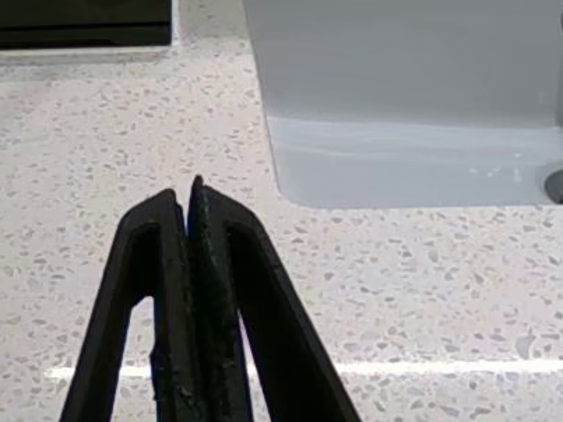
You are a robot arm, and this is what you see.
Query: what is distance of the surface at 525,11 to the camera
In meters, please. Just the number.
Result: 0.664
Query: Let me know the depth of the surface at 38,215. In meters, please. Just the number.
Result: 0.365
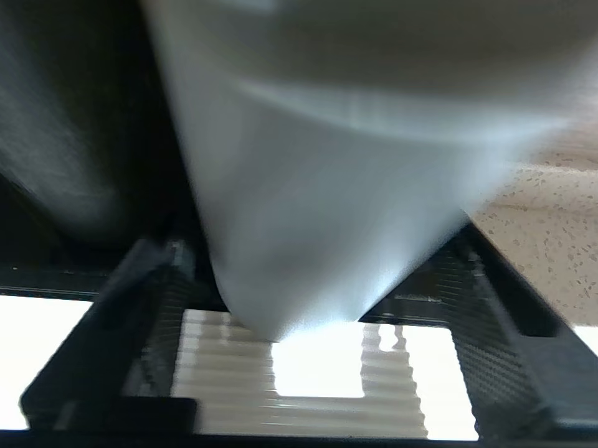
Query: what is distance of the surface at 106,402 to the camera
In meters, please. Just the number.
Result: 0.062
Query: Let me know the depth of the surface at 569,292. In meters, please. Just the number.
Result: 0.244
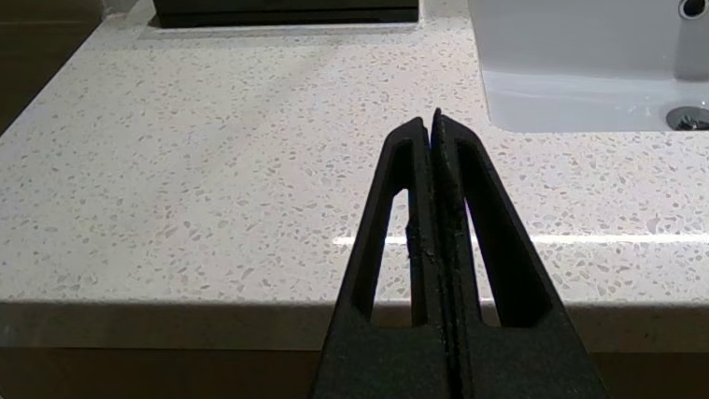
Query: what is distance of the surface at 28,343 to the camera
In meters, please. Just the number.
Result: 0.320
Query: Let me know the depth of the surface at 232,242. In meters, please. Just the number.
Result: 0.315
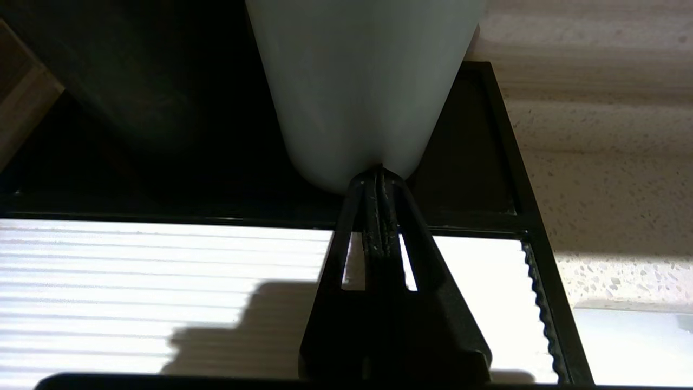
Query: what is distance of the surface at 321,56 to the camera
In meters, please. Just the number.
Result: 0.095
Query: Let me know the depth of the surface at 557,318. In meters, please. Just the number.
Result: 0.114
